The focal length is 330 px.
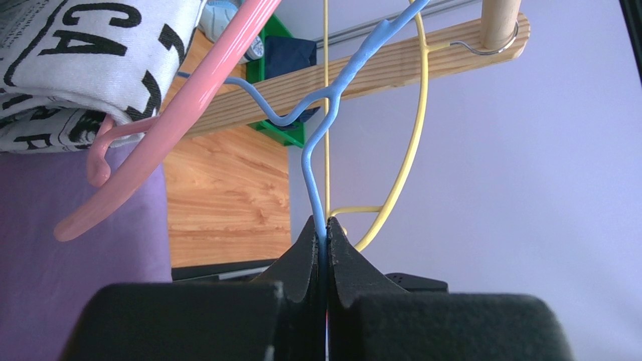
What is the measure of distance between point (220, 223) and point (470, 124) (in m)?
0.701

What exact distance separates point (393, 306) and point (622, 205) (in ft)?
3.186

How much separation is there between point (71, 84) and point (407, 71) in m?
0.292

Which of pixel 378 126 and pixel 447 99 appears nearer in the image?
pixel 447 99

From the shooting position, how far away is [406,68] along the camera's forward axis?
34.3 centimetres

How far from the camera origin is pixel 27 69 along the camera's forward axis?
15.0 cm

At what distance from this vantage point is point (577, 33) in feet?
2.671

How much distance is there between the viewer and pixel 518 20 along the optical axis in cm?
30.0

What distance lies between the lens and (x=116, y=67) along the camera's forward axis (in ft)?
0.500

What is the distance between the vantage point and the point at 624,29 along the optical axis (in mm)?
775

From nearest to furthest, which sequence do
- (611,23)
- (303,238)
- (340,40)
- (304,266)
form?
(304,266) → (303,238) → (611,23) → (340,40)

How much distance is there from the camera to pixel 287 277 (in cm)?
8.3

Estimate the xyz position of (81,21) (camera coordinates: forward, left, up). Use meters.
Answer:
(0.160, 0.121, 0.081)

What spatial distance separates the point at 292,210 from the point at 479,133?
0.592 meters

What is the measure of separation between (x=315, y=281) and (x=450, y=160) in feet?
2.923

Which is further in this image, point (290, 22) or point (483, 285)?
point (290, 22)

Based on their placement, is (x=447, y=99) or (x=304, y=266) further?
(x=447, y=99)

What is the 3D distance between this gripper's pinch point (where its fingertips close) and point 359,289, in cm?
7.5

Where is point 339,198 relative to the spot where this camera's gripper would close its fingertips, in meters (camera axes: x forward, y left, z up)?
(0.860, -0.045, -0.026)

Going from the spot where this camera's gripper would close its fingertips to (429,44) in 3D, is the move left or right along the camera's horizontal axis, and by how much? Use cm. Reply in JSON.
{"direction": "right", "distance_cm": 10.7}

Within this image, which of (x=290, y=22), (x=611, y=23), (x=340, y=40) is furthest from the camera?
(x=340, y=40)

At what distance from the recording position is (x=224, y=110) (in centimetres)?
43.2

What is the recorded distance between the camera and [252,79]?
885 millimetres

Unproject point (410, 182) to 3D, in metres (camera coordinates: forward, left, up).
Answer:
(0.931, -0.242, 0.003)

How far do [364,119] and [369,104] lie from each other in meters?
0.053

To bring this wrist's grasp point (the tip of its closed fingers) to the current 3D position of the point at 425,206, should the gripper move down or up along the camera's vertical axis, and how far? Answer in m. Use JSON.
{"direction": "down", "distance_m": 0.044}

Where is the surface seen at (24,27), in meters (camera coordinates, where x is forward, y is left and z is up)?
(0.170, 0.158, 0.082)
